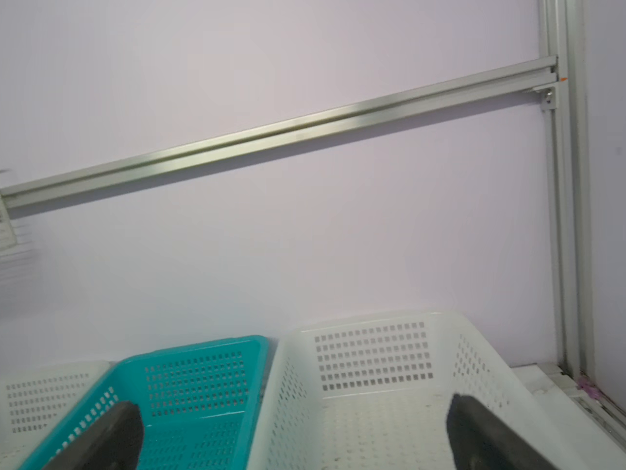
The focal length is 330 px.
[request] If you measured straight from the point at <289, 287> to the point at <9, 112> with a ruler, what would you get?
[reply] 0.494 metres
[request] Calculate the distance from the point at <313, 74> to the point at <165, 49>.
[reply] 0.211 metres
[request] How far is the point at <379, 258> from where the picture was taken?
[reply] 0.506 metres
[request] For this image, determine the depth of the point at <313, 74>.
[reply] 0.447 metres
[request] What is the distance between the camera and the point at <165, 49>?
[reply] 0.439 metres
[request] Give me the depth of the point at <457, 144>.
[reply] 0.467 metres
